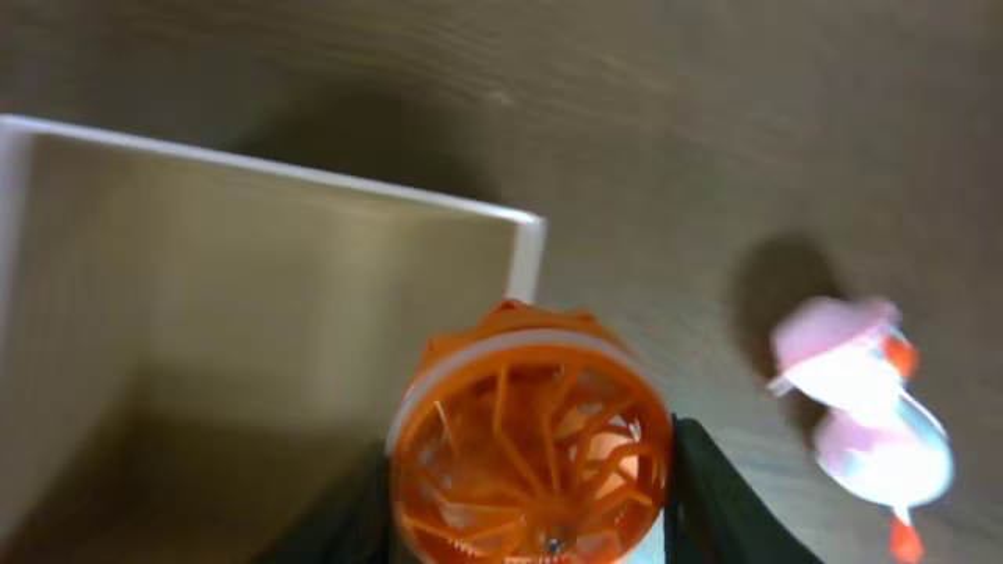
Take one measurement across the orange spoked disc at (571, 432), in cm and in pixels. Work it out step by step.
Real size: about 4.7 cm
Edges: (392, 432), (669, 432)
Apparent size = 669 - 392 = 277 px
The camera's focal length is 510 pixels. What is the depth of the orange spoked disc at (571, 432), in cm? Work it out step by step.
Distance = focal length * real size / apparent size = 510 * 4.7 / 277 = 8.7 cm
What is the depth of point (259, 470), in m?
0.275
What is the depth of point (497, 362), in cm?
8.4
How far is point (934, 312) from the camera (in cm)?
28.5
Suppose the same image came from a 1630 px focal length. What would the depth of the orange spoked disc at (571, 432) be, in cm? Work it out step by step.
Distance = focal length * real size / apparent size = 1630 * 4.7 / 277 = 27.7 cm
